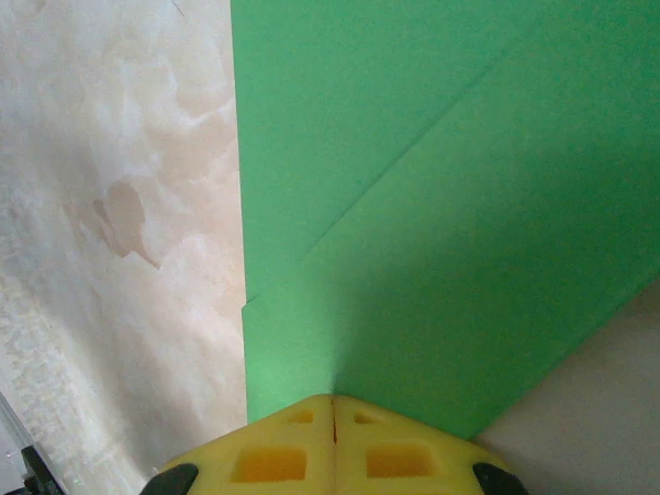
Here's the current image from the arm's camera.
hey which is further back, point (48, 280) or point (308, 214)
Point (48, 280)
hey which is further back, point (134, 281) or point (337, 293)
Point (134, 281)
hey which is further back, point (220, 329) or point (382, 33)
Point (220, 329)
